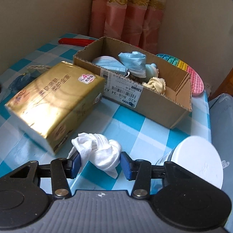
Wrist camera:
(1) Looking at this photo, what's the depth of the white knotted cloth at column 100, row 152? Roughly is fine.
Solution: 135 mm
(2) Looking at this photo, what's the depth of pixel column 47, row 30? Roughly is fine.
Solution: 338 mm
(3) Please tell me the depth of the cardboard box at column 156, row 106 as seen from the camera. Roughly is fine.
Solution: 221 mm
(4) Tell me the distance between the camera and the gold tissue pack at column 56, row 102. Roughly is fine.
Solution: 158 mm
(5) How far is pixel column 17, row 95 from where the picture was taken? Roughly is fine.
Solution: 153 mm
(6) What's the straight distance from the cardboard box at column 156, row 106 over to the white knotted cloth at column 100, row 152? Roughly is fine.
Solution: 132 mm
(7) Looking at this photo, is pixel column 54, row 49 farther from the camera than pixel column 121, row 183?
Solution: Yes
